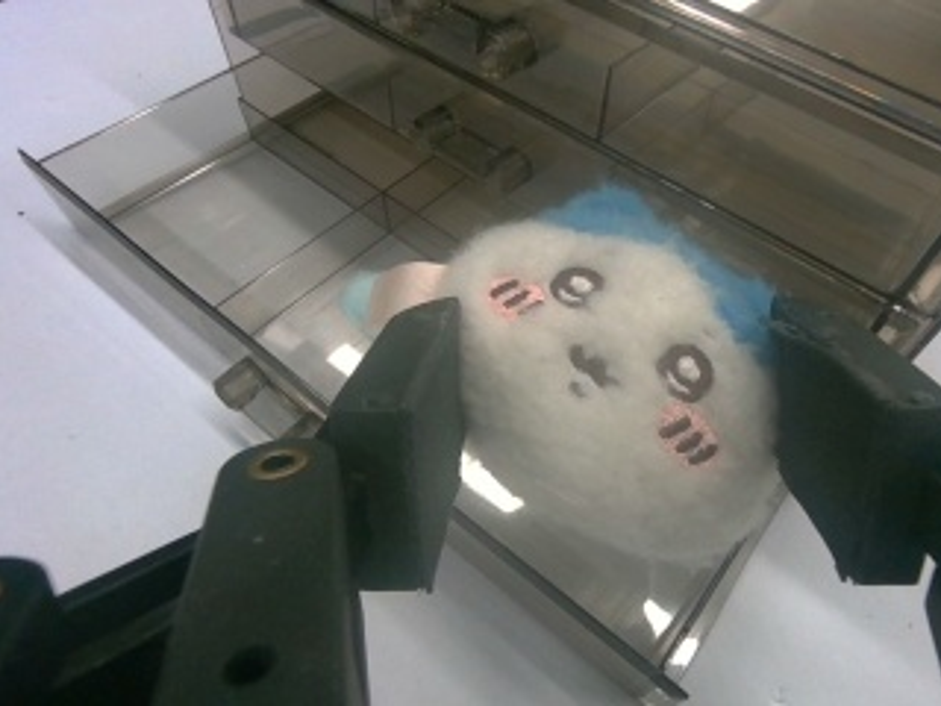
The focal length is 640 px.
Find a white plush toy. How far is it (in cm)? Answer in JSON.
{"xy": [607, 398], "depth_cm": 8.9}
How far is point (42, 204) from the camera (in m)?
0.214
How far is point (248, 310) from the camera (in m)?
0.193
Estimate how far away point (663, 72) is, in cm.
12.5
